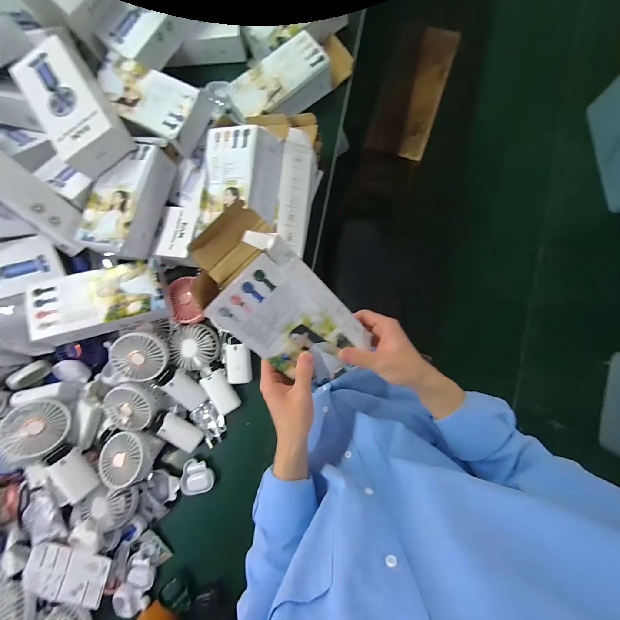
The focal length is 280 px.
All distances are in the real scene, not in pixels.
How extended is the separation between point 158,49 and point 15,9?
269mm

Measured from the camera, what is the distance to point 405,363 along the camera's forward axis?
0.370 metres

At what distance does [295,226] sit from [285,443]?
34.2 cm

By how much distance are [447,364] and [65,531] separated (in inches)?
52.57

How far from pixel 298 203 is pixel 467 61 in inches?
42.70

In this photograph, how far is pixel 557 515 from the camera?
224 mm

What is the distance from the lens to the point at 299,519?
0.354 metres

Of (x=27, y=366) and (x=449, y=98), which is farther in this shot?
(x=449, y=98)

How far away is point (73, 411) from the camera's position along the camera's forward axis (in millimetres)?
516

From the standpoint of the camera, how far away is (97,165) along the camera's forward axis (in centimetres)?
46.1

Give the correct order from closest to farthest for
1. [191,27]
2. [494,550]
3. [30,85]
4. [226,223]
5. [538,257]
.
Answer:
[494,550]
[226,223]
[30,85]
[191,27]
[538,257]

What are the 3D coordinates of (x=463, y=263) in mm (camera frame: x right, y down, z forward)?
(688, -208, 1254)

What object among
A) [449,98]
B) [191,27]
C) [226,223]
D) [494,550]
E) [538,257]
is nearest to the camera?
[494,550]

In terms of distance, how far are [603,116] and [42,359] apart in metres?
1.921

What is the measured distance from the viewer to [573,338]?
4.505ft

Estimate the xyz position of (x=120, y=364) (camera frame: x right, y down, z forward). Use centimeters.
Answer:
(-33.5, 9.7, 49.5)

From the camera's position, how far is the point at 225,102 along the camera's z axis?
0.546 m

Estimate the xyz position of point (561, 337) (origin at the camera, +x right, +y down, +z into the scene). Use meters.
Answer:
(1.282, 0.141, 1.426)

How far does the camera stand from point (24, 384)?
0.518 meters

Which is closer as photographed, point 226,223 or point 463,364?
point 226,223

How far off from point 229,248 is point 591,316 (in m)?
1.703

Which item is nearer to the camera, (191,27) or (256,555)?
(256,555)

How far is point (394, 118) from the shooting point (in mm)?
798
